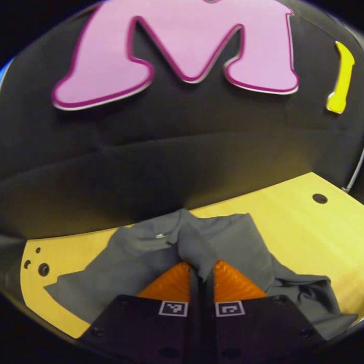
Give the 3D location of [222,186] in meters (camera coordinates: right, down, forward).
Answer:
(0.091, 0.011, 0.368)

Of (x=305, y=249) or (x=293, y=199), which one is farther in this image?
(x=293, y=199)

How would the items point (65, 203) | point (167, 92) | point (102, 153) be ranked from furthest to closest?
point (65, 203) > point (102, 153) > point (167, 92)

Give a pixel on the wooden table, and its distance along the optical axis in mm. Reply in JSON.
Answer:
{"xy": [337, 227], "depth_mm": 273}

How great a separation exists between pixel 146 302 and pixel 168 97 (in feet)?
0.738

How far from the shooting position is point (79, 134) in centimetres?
18.1

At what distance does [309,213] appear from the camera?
0.353m

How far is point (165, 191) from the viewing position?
1.048 ft

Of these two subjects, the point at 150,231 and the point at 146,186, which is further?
the point at 150,231

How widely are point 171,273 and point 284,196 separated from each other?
0.456m

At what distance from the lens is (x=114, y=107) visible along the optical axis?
0.565 feet

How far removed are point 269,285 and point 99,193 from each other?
0.348 m

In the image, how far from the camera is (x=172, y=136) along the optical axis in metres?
0.231

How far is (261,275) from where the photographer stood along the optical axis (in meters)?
0.223

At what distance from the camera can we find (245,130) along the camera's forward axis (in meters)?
0.254

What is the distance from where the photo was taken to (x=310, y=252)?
0.250 metres

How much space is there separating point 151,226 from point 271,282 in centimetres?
29.4

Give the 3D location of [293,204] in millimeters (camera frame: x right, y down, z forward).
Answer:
(320, 74, 396)
